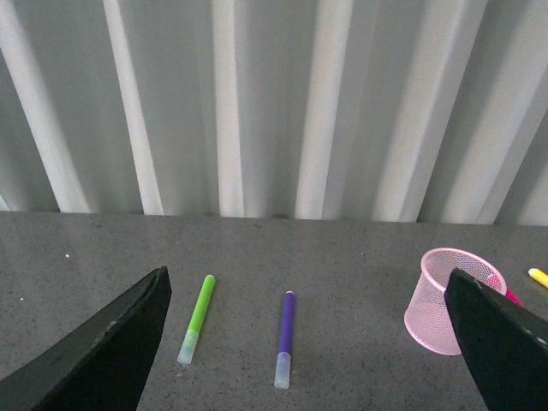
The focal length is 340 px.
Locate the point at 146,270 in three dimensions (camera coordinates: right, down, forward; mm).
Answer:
(-192, 91, 516)

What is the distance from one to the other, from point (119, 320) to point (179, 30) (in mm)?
529

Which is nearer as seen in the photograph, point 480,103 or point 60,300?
point 60,300

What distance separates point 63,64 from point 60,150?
0.138m

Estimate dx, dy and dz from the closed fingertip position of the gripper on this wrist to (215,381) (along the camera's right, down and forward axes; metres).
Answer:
(-0.072, 0.164, 0.265)

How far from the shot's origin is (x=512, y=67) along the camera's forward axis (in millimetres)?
520

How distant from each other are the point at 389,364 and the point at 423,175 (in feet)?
1.166

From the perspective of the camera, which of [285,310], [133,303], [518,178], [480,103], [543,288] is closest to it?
[133,303]

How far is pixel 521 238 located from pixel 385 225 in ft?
0.844

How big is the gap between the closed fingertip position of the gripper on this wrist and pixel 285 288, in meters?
0.404

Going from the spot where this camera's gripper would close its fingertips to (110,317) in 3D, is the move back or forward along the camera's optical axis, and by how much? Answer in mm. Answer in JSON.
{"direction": "back", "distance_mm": 27}

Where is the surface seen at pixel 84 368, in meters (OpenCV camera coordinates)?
(-0.035, 0.029, 0.062)

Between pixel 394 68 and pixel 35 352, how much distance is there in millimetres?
629

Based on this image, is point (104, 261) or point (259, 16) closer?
point (259, 16)

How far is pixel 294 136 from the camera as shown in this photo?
602 mm

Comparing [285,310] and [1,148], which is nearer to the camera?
[285,310]

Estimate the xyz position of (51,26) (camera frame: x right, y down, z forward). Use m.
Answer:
(-0.318, -0.263, 0.485)

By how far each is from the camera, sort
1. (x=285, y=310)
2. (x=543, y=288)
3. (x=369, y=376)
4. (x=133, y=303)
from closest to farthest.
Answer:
(x=133, y=303) < (x=369, y=376) < (x=285, y=310) < (x=543, y=288)

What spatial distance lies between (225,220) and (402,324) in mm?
352

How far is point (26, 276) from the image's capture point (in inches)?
19.46

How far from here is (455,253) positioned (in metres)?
0.426

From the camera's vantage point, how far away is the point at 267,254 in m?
0.560

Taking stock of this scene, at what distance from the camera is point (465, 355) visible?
91 millimetres

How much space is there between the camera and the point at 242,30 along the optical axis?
468 millimetres

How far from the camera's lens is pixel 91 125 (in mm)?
582

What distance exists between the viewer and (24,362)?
37.6cm

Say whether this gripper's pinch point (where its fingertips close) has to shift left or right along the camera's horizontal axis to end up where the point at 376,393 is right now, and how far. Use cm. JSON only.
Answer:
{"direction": "right", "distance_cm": 10.1}
